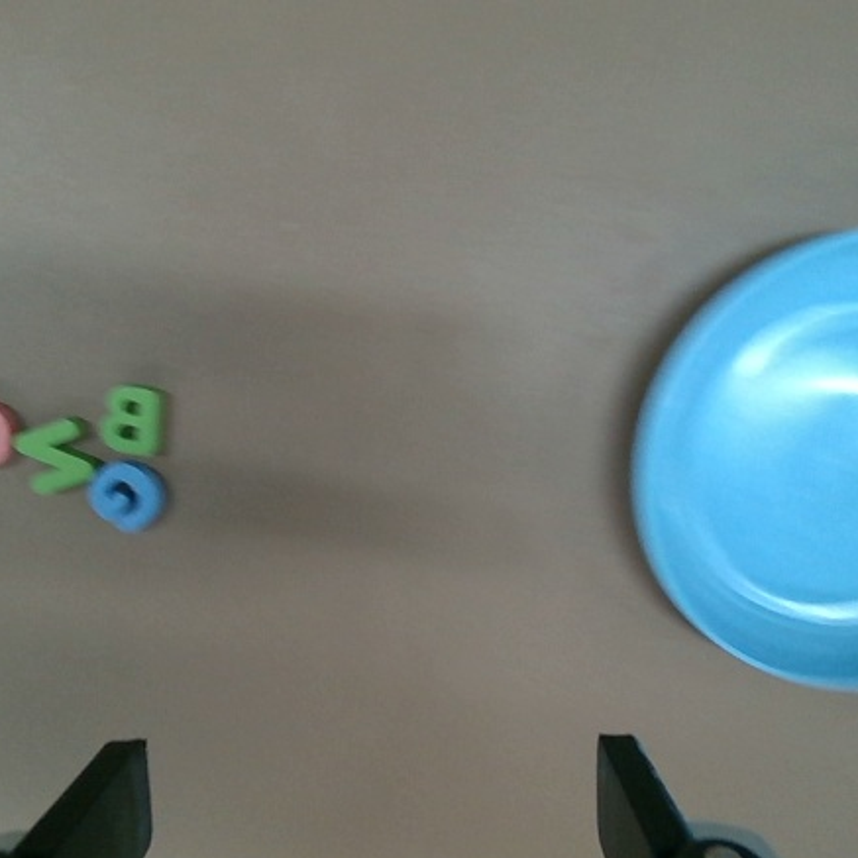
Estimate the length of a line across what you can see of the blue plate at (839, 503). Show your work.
True span ≈ 19.7 cm
Endpoints: (839, 234), (839, 688)
Span in pixels = 688 - 234 = 454 px
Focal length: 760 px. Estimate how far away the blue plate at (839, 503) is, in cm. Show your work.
Distance = focal length × true span / span in pixels = 760 × 19.7 / 454 = 33.0 cm
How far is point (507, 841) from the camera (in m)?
0.388
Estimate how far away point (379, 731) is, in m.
0.379
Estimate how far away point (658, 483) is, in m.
0.326
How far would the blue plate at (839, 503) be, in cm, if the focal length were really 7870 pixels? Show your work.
Distance = focal length × true span / span in pixels = 7870 × 19.7 / 454 = 341.5 cm
